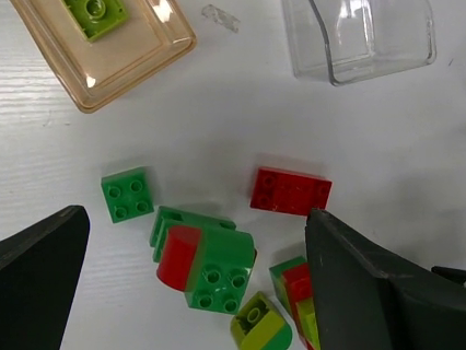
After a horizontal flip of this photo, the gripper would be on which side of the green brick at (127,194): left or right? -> left
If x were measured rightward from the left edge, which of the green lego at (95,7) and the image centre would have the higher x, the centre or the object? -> the centre
